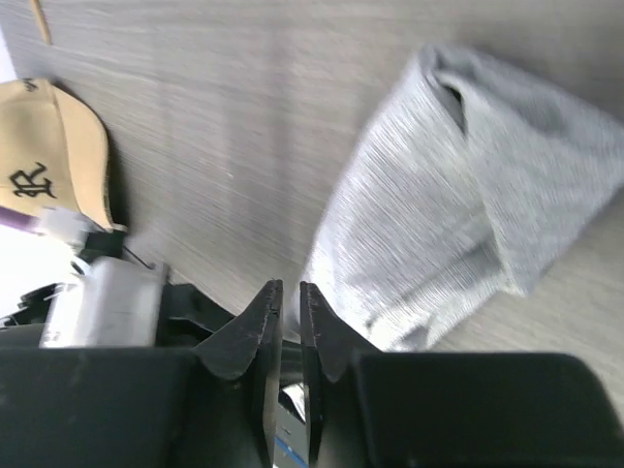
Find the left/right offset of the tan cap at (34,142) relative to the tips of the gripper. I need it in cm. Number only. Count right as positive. -29.0
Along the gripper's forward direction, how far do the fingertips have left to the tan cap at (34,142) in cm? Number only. 28.6
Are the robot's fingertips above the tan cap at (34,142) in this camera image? no
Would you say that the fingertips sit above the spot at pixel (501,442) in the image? yes
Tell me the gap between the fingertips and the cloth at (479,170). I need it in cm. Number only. 7.9
